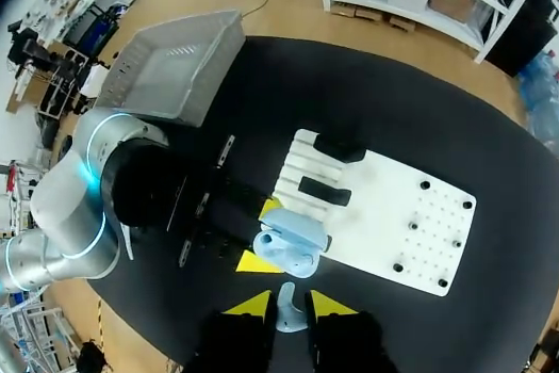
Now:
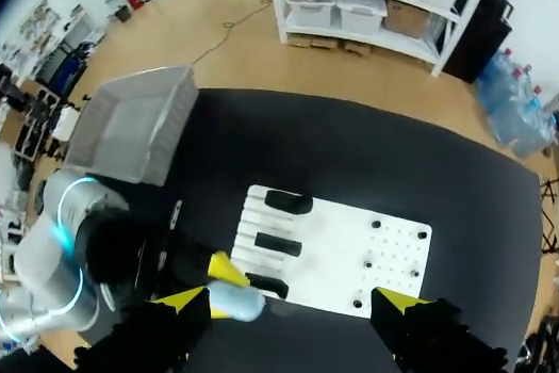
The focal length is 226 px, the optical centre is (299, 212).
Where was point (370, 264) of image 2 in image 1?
[415, 226]
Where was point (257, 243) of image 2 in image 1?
[301, 188]
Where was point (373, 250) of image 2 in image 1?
[418, 212]
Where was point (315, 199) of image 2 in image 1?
[366, 149]
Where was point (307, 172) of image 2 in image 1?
[358, 123]
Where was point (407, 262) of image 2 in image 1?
[450, 231]
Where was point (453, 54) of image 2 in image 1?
[496, 45]
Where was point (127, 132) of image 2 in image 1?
[164, 76]
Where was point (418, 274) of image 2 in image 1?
[460, 245]
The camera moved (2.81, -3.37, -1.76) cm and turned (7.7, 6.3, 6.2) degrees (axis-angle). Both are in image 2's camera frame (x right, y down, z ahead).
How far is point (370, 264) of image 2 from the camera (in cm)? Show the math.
Match in image 1: (415, 226)
Lens distortion: too large to triangulate
Depth by eye ≈ 30.2 cm
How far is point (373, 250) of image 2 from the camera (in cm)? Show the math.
Match in image 1: (418, 212)
Lens distortion: too large to triangulate
Depth by eye ≈ 31.6 cm
